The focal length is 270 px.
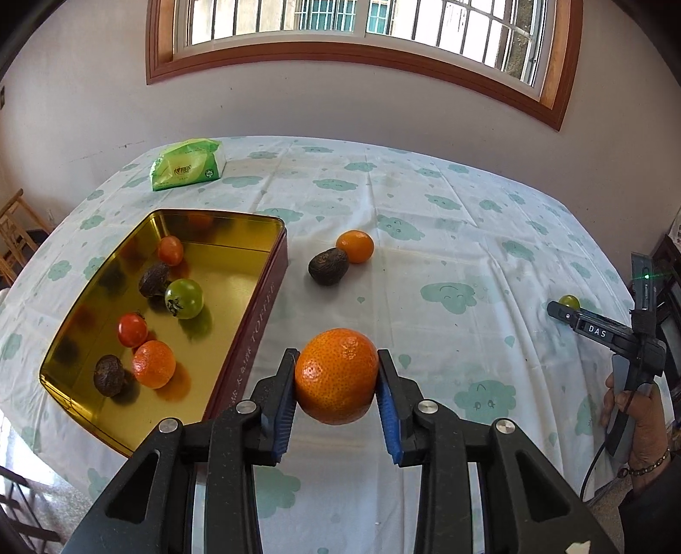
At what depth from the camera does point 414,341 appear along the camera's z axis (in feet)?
0.736

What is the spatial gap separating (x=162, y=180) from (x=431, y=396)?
0.505 metres

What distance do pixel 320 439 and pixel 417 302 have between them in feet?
0.525

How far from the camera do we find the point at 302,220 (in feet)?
1.104

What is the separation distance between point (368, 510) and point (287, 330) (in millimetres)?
157

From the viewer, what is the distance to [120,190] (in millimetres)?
389

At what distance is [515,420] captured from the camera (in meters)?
0.171

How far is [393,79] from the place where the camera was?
2.111 feet

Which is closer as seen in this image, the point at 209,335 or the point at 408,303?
the point at 209,335

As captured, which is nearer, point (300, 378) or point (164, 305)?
point (300, 378)

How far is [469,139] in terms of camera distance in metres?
0.741

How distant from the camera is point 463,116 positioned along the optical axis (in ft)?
2.269

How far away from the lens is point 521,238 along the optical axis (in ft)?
1.270

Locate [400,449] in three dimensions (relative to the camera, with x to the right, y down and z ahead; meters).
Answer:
(0.017, 0.047, 0.060)

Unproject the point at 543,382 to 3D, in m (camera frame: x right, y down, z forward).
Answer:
(0.210, 0.105, 0.197)

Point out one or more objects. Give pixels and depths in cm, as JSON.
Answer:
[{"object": "toffee tin", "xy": [253, 336], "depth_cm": 18.6}, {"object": "desk", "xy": [447, 237], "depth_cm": 34.8}, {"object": "green tomato", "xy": [184, 298], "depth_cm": 19.5}]

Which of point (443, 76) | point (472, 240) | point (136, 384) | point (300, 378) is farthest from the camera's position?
point (443, 76)

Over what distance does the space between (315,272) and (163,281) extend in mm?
153
